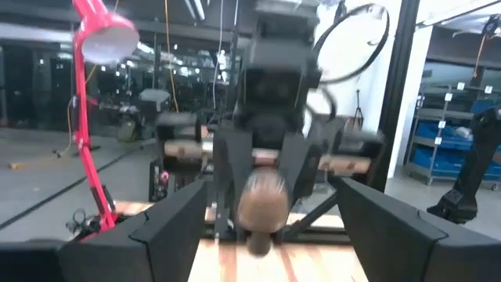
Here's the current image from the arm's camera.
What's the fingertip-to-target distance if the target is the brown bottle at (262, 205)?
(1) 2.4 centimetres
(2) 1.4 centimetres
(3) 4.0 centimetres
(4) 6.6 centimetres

(1) 2.4 centimetres

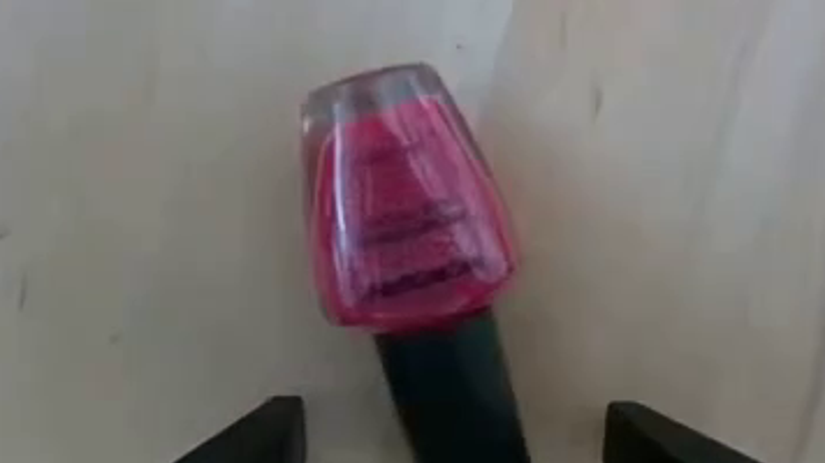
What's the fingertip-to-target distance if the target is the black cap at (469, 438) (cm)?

1.2 centimetres

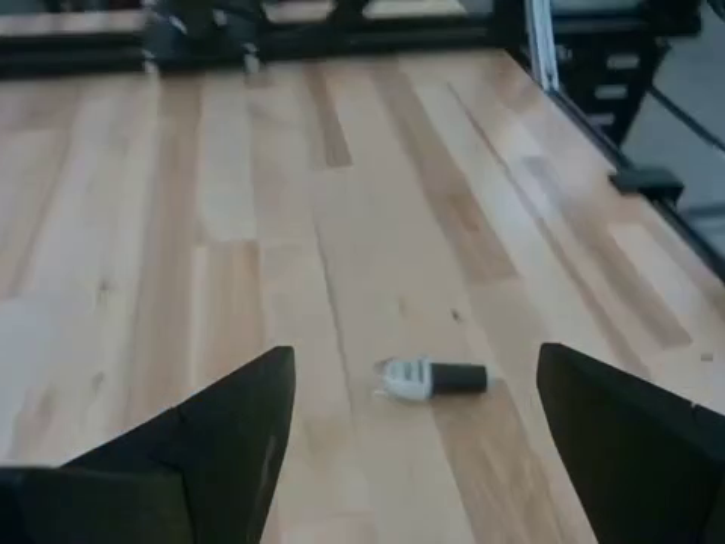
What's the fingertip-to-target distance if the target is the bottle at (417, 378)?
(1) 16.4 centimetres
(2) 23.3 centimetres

(1) 16.4 centimetres

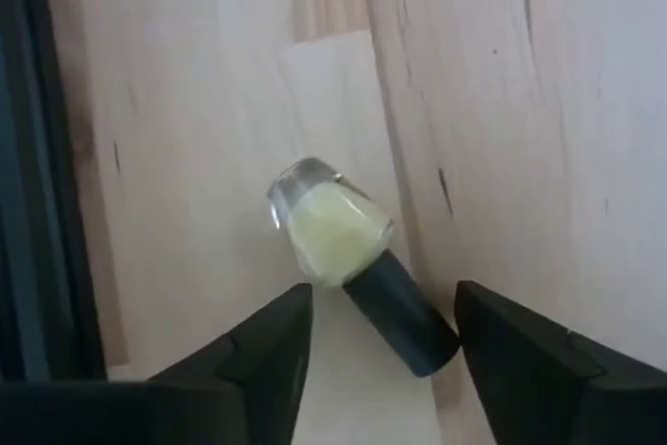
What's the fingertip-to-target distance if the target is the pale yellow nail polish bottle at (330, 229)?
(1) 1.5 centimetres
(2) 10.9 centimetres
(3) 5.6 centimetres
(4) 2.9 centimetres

(4) 2.9 centimetres

